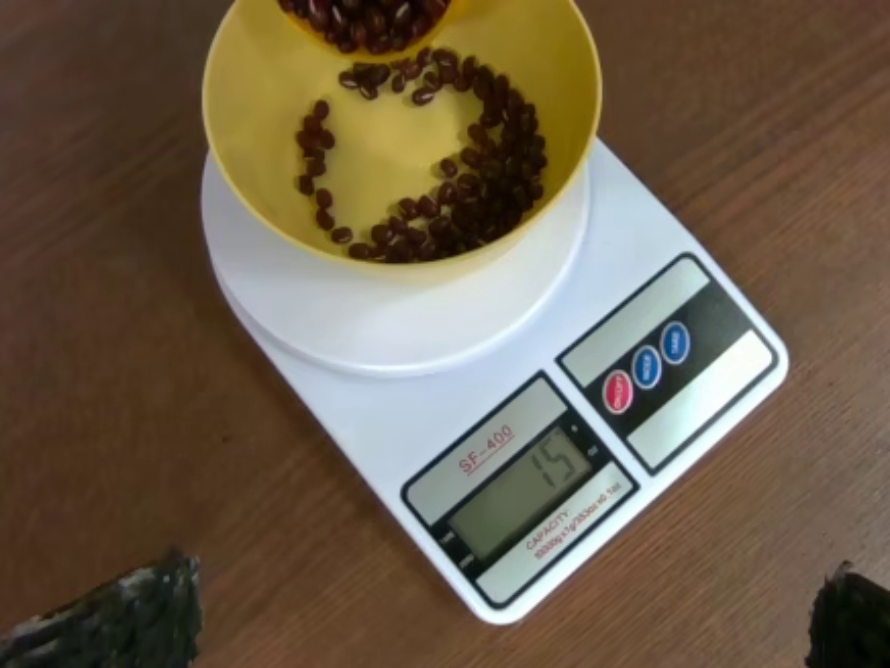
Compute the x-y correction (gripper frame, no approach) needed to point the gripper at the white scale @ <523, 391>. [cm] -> It's 0.2 centimetres right and 4.1 centimetres down in the gripper's frame.
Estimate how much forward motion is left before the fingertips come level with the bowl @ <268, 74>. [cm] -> Approx. 16.9 centimetres.
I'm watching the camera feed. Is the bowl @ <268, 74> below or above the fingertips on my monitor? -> The bowl @ <268, 74> appears above the fingertips in the photo.
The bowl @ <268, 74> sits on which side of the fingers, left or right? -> For the bowl @ <268, 74>, it's left.
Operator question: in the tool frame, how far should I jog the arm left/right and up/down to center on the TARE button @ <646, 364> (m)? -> In gripper coordinates, pointing the fingers straight at the TARE button @ <646, 364> calls for a shift of 0.048 metres right and 0.035 metres down.
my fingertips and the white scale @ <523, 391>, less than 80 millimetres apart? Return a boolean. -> false
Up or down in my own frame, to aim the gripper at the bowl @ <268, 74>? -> In the tool frame, pointing straight at the bowl @ <268, 74> requires the gripper to move up.
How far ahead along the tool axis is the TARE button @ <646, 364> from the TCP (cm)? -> 15.2 centimetres.
